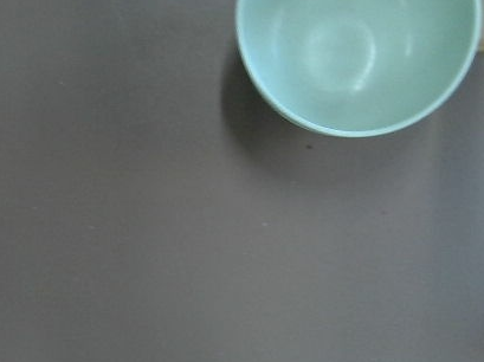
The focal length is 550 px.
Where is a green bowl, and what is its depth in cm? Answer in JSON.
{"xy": [353, 52], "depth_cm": 35.3}
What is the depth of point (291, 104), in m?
0.324
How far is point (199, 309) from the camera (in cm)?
36.4
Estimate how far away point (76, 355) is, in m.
0.366
